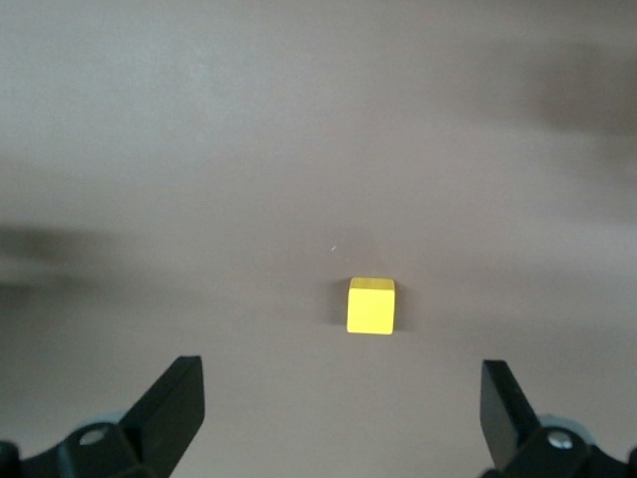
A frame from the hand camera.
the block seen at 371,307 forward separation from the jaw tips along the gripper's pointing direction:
33.4 centimetres
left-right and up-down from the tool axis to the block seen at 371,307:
0.7 centimetres right and 9.5 centimetres down
